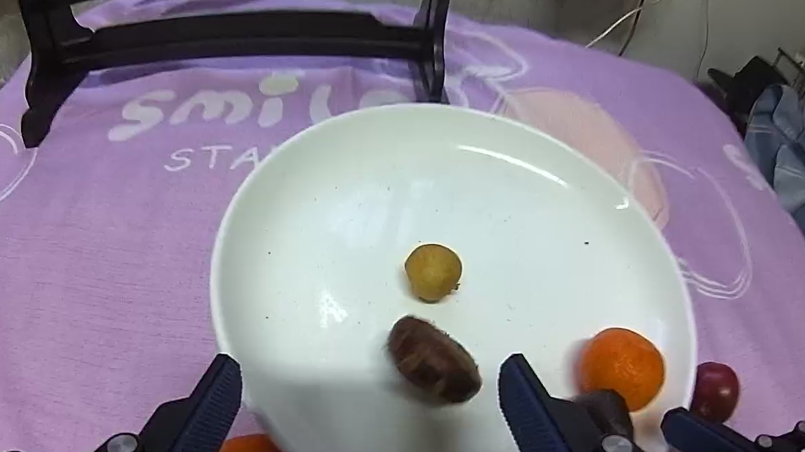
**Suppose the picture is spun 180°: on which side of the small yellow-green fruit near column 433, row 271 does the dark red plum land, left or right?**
Left.

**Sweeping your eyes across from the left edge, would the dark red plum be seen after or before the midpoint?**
After.

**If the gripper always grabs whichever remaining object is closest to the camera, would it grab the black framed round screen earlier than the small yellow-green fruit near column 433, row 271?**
No.

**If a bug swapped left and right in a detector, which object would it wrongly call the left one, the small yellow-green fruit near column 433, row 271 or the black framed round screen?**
The small yellow-green fruit.

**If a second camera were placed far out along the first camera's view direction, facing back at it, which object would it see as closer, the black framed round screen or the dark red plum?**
The black framed round screen.

